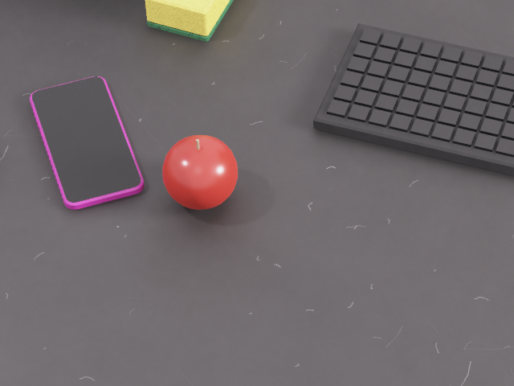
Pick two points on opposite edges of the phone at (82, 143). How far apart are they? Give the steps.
Actual size ≈ 7.0 cm
Edges: (48, 155), (124, 129)
Apparent size = √((124 − 48)² + (155 − 129)²) = 80 px
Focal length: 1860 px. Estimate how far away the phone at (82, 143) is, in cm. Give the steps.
Depth = focal length × actual size / apparent size = 1860 × 7.0 / 80 = 162.8 cm
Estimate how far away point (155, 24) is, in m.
1.729
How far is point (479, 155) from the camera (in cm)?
159.5
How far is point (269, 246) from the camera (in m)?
1.553
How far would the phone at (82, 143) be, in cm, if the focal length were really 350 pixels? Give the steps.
Depth = focal length × actual size / apparent size = 350 × 7.0 / 80 = 30.6 cm
